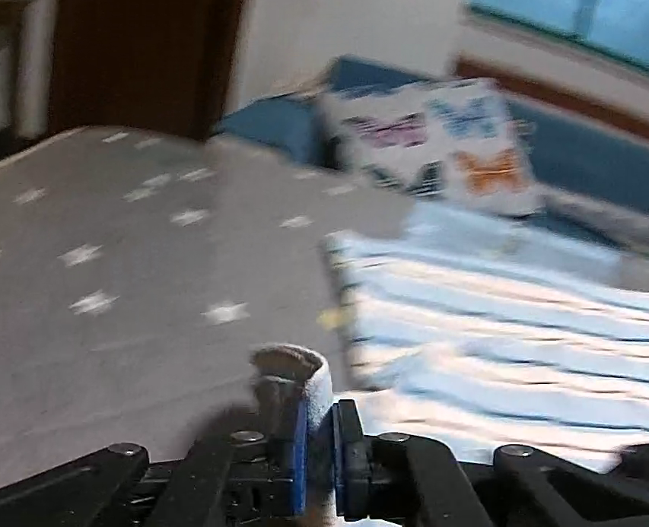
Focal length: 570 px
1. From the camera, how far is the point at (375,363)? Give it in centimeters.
33.9 cm
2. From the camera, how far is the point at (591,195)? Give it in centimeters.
194.6 cm
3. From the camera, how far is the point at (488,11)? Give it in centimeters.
251.5 cm
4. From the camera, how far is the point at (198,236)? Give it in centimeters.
47.3 cm
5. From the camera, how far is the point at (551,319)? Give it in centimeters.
46.4 cm
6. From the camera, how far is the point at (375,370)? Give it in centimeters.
33.2 cm
